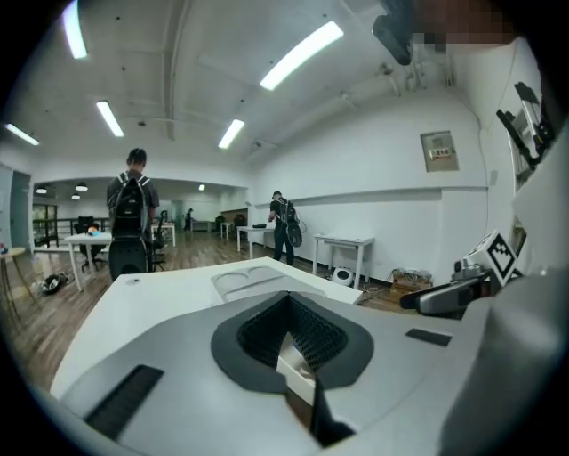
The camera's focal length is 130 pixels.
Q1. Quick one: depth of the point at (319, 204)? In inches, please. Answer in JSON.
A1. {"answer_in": 106.6}

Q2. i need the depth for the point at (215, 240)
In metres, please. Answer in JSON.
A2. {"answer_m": 4.854}

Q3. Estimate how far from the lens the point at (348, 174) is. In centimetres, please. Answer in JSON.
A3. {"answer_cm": 212.9}

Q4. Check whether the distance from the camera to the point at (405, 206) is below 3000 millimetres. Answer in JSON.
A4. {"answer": true}

